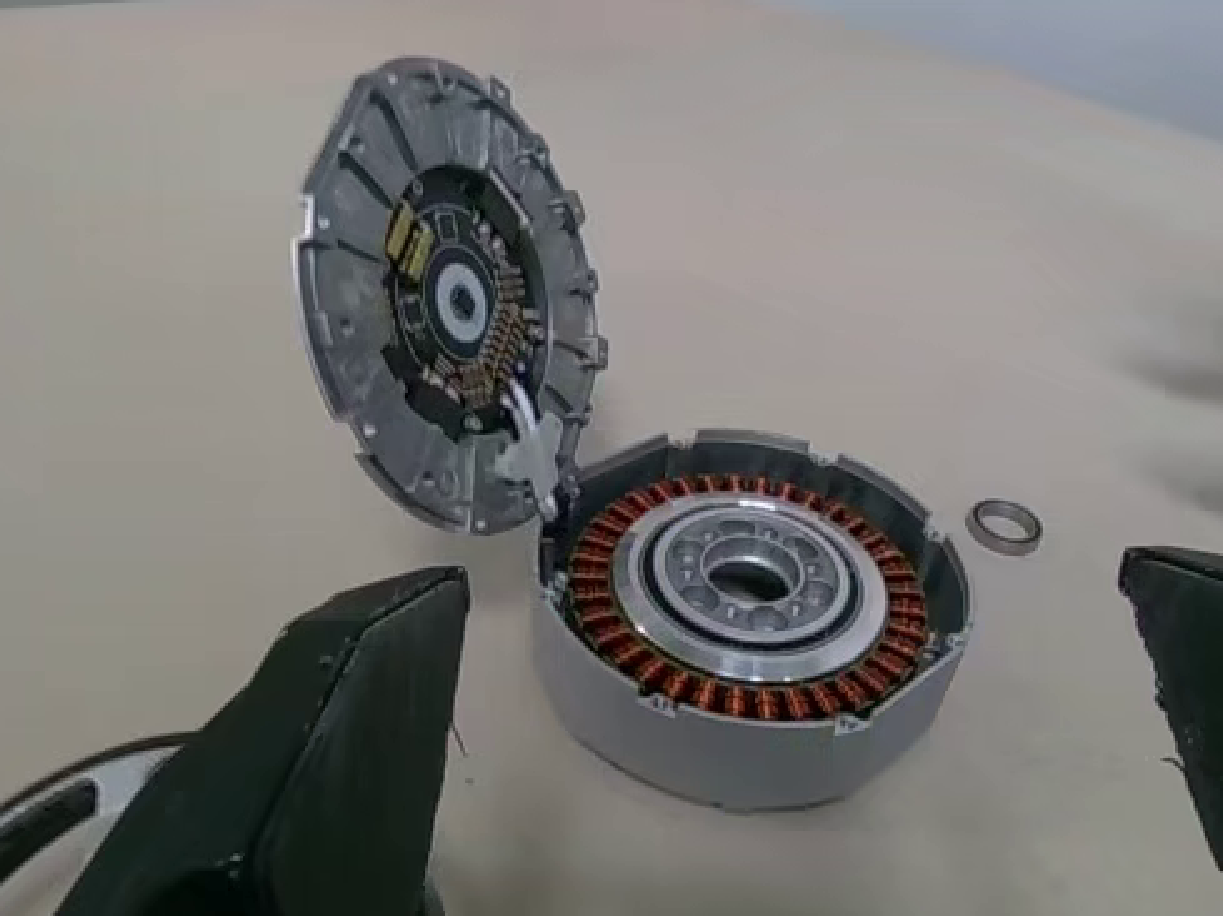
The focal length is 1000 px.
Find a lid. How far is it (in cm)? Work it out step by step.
Location: (443, 271)
Edges: (412, 59), (485, 532)
Span in pixels = √((485 − 412)² + (532 − 59)²) = 479 px
Physical span ≈ 8.5 cm
Depth = focal length × physical span / span in pixels = 1000 × 8.5 / 479 = 17.7 cm
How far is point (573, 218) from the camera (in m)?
0.21
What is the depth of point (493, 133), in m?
0.19
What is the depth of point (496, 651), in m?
0.21
